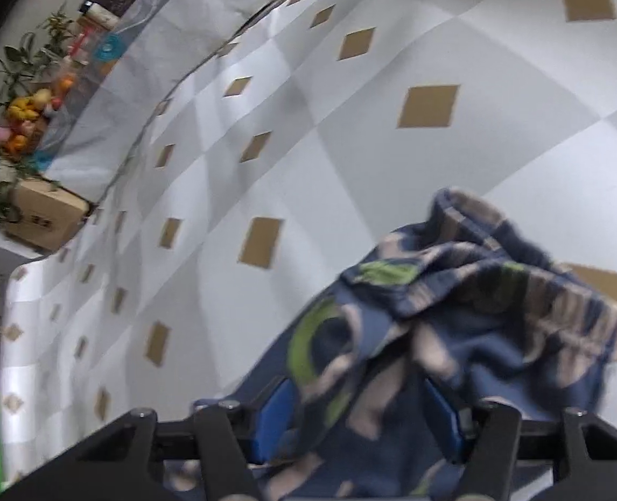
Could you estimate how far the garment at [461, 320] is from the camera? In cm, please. 17.0 centimeters.
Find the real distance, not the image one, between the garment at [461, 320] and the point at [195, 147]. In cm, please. 52.6 centimeters.
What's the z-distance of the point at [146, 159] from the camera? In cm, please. 72.7 centimeters.
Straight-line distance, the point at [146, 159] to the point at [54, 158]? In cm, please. 113.8 centimeters.
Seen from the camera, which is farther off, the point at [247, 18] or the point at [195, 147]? The point at [247, 18].
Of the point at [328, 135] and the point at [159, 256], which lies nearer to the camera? The point at [328, 135].
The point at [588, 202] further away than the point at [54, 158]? No.
